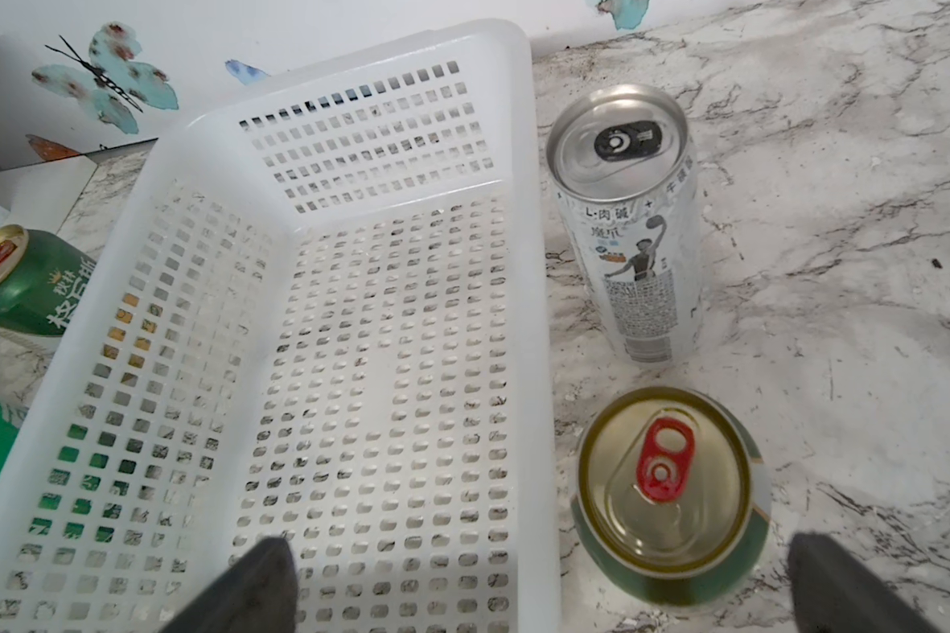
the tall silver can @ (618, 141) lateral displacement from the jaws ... Right 3.2cm
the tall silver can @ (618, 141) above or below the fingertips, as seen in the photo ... Above
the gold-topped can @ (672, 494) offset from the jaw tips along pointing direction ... 5.6cm
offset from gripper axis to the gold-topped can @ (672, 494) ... Right 4.3cm, down 4.4cm
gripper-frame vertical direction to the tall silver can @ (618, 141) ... Up
